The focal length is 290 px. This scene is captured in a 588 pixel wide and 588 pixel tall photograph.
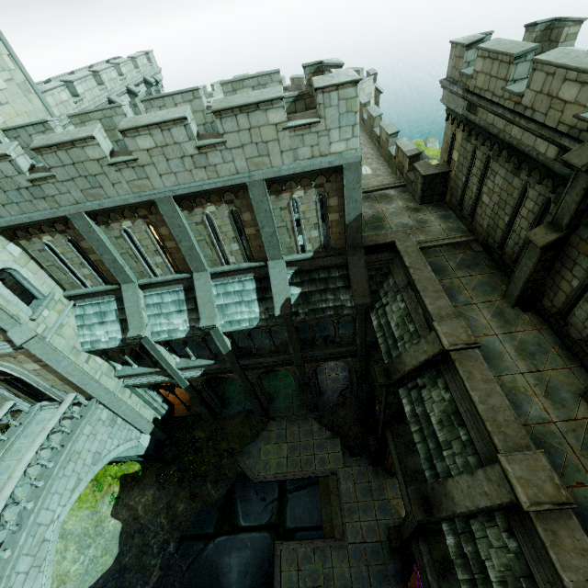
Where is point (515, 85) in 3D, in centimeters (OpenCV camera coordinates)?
(649, -609, 860)

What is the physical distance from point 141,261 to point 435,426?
11.9m

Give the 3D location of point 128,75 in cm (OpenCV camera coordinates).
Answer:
(-1184, -1557, 2098)

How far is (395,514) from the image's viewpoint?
567 inches

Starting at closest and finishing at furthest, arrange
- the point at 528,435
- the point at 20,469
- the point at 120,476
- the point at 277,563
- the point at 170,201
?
the point at 528,435
the point at 170,201
the point at 20,469
the point at 277,563
the point at 120,476

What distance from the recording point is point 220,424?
61.6 feet

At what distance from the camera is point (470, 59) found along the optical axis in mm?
10719

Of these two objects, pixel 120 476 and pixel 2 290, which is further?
pixel 120 476

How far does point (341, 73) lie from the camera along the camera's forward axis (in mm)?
8117

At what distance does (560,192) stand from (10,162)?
620 inches

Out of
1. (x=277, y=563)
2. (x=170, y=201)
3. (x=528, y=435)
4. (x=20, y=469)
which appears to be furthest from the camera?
(x=277, y=563)

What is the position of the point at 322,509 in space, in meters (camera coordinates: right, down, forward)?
(1.50, 11.14, 15.20)

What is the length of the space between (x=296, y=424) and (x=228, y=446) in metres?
4.29

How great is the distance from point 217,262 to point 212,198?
2820mm

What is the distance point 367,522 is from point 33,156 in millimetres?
22197

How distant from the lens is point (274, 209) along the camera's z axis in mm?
10648

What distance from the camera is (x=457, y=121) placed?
472 inches

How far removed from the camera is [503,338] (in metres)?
8.76

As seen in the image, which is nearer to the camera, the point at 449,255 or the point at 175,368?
the point at 449,255

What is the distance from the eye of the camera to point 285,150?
9.05 metres

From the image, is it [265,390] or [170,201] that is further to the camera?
[265,390]

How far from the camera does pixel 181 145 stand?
29.0 ft

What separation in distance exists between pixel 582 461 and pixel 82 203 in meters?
15.5
